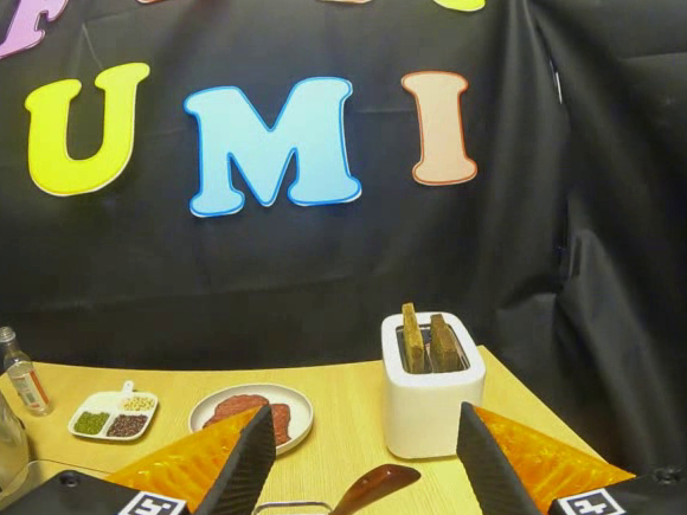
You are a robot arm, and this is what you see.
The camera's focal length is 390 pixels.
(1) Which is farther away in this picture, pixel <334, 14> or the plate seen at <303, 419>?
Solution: pixel <334, 14>
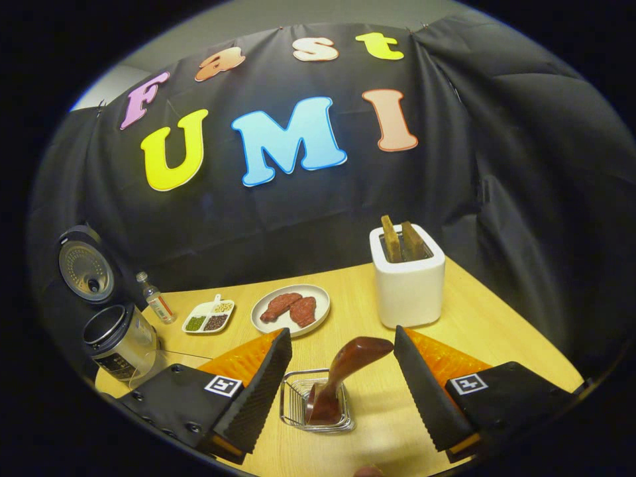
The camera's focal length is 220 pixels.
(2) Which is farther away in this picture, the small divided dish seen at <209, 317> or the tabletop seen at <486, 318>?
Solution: the small divided dish
